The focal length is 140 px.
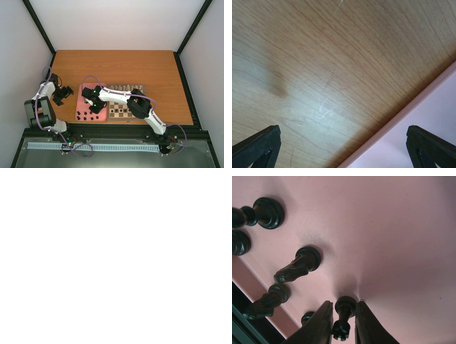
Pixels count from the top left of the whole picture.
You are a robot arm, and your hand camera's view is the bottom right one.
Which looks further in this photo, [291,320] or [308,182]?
[291,320]

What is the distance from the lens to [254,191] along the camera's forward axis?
87 mm

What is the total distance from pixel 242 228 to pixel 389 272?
0.109 metres

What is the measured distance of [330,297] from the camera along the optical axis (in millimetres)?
107

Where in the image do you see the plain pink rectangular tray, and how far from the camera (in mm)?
(400, 246), 82 mm

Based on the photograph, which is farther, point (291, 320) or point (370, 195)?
point (291, 320)

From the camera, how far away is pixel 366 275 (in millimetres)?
94

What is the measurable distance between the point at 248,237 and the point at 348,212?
0.252 feet

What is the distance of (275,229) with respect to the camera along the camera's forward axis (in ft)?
0.309

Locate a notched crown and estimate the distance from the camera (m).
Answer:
(342, 317), 0.089 m

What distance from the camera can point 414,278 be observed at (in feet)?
0.288

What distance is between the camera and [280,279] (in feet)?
0.232

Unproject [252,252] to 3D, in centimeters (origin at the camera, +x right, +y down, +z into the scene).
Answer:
(-7.1, -0.6, 10.5)

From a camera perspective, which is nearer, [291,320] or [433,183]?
[433,183]

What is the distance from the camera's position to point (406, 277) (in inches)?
3.49

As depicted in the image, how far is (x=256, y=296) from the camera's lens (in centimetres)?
10.9

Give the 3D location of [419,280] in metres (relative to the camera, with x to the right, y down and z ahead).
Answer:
(0.048, 0.013, 0.088)

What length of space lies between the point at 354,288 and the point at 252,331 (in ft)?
0.442
